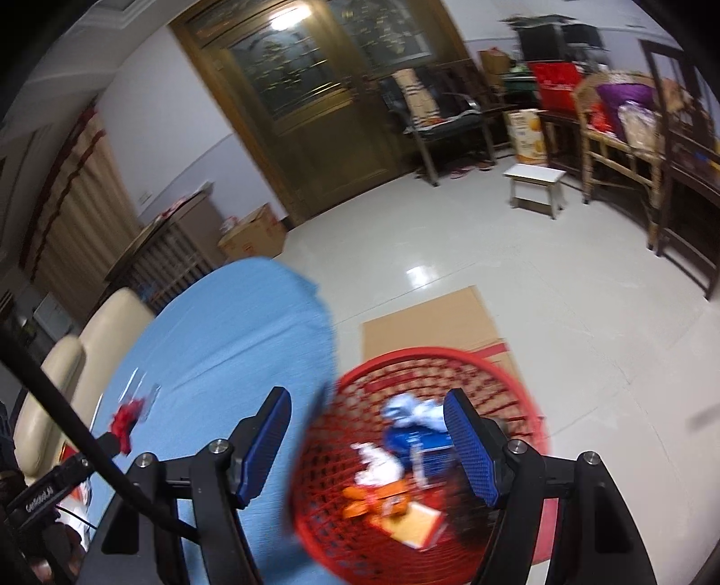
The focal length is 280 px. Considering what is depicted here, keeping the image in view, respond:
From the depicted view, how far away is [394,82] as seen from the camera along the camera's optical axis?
67.70 inches

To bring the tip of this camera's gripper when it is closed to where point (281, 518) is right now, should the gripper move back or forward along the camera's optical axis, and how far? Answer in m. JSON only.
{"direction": "forward", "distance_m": 0.049}

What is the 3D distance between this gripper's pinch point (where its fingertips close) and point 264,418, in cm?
5.2

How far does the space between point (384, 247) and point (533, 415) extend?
1.525m

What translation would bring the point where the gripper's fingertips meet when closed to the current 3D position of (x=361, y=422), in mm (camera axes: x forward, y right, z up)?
(188, -4, -90)

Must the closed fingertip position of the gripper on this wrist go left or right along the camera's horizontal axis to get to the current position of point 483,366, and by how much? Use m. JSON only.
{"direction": "right", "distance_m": 0.114}

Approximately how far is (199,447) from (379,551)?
0.236m

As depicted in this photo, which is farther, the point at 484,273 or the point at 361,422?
the point at 484,273

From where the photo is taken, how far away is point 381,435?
32.1 cm

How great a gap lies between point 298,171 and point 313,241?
77.8 centimetres

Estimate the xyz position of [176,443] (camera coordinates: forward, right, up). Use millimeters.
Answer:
(281, -252, -171)

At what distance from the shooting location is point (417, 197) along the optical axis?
6.366ft

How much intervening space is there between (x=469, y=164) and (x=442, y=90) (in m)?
0.752

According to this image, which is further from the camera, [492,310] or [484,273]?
[484,273]

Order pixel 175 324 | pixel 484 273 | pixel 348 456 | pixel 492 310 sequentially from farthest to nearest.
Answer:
pixel 484 273, pixel 492 310, pixel 175 324, pixel 348 456

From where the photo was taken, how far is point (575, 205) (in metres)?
1.144

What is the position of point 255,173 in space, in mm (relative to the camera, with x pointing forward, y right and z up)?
(2191, -1008, 1333)

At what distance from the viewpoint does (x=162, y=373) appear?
44.1 cm

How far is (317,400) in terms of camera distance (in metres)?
0.271

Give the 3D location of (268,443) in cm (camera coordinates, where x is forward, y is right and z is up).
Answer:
(8.9, -3.4, -4.6)

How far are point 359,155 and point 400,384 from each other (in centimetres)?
250.7

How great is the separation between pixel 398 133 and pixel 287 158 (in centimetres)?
104.8

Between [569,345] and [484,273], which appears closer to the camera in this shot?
[569,345]

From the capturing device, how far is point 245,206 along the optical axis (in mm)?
2373

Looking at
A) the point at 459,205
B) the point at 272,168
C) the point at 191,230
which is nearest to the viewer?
the point at 459,205

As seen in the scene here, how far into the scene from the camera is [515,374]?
357 mm

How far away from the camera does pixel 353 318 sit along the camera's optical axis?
51.72 inches
